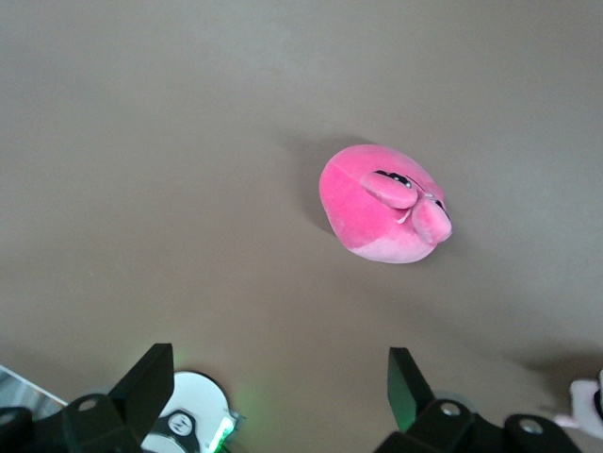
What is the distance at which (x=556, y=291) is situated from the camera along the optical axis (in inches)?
21.16

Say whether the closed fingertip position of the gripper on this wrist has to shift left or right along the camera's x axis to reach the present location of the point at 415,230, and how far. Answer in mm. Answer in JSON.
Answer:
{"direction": "right", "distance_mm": 133}

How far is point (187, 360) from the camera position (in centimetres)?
66.2

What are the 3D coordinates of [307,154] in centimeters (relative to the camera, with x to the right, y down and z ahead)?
(0.5, -11.0, 53.0)

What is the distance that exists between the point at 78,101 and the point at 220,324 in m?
0.419

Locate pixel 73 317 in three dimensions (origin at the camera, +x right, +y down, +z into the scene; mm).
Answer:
(-426, 161, 669)

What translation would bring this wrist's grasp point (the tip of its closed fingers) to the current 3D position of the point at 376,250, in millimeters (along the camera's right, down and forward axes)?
(98, -38, 282)

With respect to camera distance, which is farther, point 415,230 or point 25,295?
point 25,295

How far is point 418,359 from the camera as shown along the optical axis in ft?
1.967

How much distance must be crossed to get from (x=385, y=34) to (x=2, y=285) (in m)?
0.780

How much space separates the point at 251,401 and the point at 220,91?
535 millimetres

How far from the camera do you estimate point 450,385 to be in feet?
1.987

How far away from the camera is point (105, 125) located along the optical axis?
0.558 meters

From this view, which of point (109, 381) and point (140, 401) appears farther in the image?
point (109, 381)

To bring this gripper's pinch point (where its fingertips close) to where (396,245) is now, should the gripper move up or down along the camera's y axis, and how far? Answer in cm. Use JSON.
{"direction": "up", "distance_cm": 4.4}

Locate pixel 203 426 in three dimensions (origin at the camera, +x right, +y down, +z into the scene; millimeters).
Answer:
(-180, 351, 652)

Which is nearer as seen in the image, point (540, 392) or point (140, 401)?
point (140, 401)

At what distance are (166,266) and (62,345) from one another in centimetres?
29.0

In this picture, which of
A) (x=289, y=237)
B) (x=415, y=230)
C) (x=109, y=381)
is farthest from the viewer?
(x=109, y=381)

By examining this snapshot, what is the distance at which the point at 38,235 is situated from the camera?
2.066 ft

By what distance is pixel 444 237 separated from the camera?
383mm

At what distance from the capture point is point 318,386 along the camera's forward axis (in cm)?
64.1

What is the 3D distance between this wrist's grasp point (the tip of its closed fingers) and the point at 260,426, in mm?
606

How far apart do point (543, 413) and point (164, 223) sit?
695 mm

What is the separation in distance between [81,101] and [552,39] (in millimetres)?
659

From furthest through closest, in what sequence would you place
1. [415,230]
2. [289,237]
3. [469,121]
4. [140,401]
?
[289,237] → [469,121] → [415,230] → [140,401]

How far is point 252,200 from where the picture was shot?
561 millimetres
